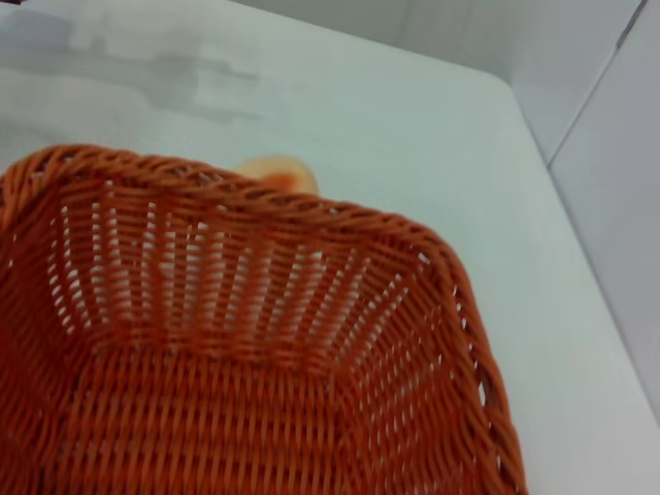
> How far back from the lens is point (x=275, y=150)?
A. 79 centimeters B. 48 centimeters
B.
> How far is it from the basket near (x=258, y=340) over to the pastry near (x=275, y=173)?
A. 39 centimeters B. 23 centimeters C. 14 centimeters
C.
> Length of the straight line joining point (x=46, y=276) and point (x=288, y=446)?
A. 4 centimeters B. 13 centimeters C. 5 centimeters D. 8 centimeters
B.
